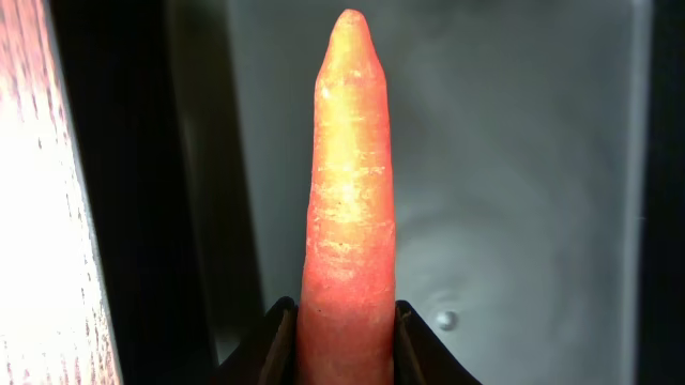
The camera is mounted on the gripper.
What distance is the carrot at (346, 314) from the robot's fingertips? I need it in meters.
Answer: 0.018 meters.
